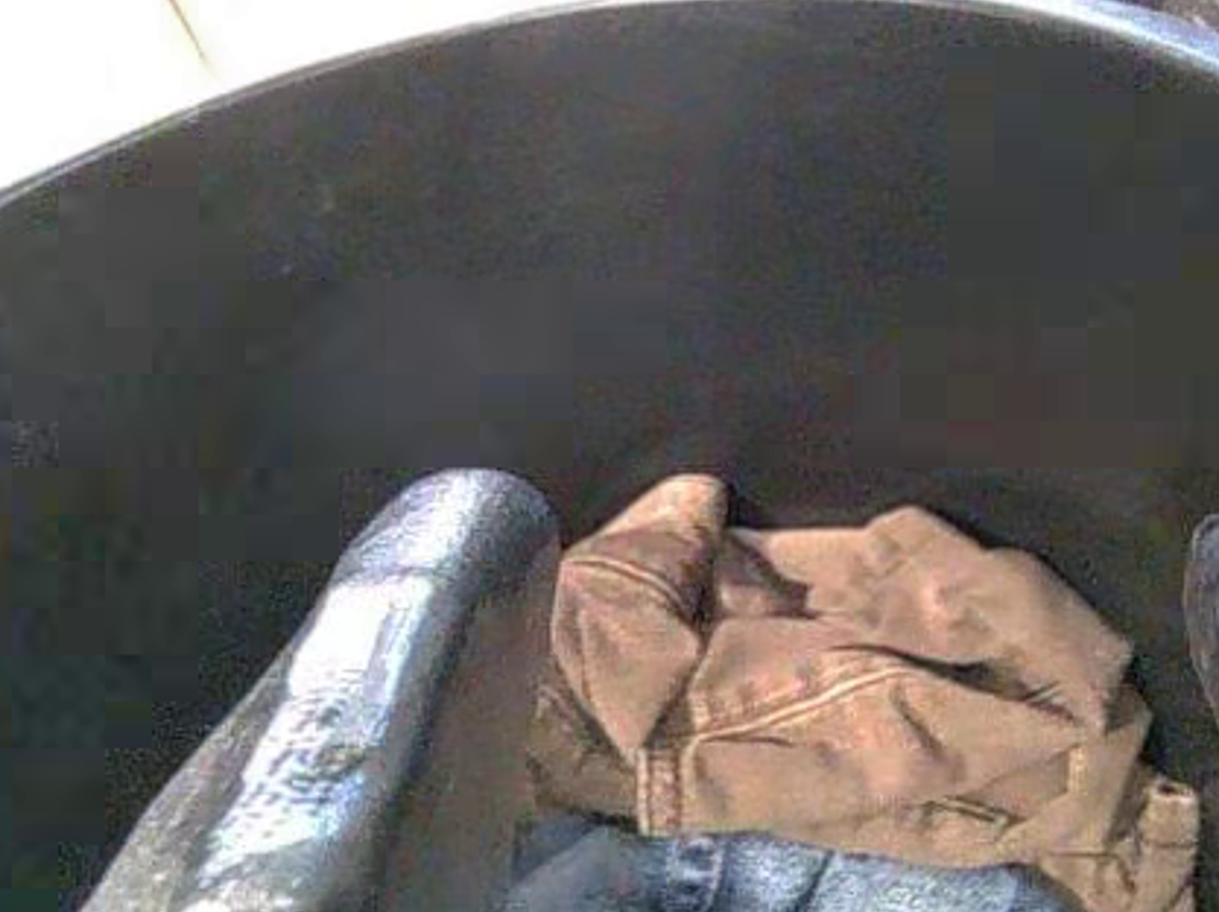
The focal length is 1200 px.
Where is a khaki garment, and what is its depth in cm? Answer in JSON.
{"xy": [887, 685], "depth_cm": 27.0}
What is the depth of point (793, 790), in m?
0.267
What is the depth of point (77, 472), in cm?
25.9
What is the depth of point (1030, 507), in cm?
27.1
